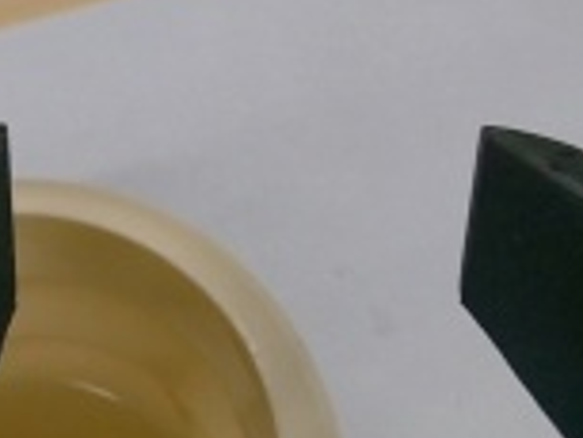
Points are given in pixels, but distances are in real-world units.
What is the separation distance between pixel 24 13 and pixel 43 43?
39 millimetres

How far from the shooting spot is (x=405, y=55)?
296mm

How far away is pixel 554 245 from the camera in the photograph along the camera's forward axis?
9.5cm

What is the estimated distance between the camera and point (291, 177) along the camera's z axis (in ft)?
0.859

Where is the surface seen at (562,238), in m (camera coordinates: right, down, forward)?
(0.029, 0.002, 0.095)

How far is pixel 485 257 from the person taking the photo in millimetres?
111

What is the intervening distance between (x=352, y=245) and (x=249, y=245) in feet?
0.103

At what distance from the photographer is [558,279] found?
0.095m

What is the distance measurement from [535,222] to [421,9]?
0.225m

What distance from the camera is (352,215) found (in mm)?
260

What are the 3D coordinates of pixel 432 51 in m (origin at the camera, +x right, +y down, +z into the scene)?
(0.049, -0.060, 0.300)

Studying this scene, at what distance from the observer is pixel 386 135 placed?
0.277 m

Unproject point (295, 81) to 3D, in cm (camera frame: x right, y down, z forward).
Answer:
(0.0, -4.7, 28.1)

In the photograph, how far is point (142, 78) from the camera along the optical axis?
269 millimetres

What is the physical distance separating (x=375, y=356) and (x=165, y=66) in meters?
0.116

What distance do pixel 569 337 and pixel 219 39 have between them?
0.693ft

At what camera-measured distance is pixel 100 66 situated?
268mm
